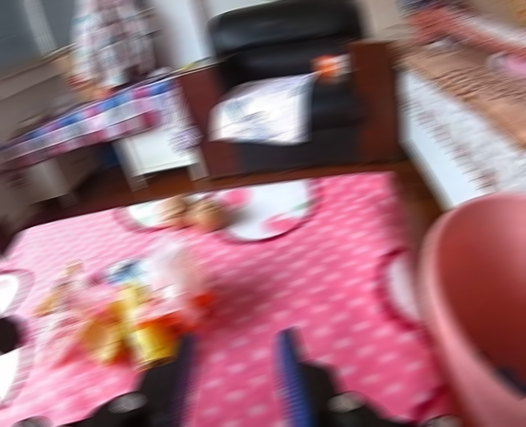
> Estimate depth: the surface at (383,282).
Its depth is about 23.0 cm.
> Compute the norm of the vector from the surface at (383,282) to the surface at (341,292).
Somewhere around 3.3 cm.
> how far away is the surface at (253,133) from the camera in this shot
Looks like 136.3 cm.
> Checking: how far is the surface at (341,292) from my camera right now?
24.1 cm or so.
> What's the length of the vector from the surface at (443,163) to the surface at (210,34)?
approx 154.1 cm
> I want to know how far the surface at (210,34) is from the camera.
I'd say 180.9 cm.
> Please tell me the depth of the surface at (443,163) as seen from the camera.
It's roughly 92.9 cm from the lens.
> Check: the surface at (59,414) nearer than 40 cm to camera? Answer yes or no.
Yes
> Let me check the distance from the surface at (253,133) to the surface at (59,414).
~128.0 cm
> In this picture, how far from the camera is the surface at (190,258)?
It's 24.7 cm away.
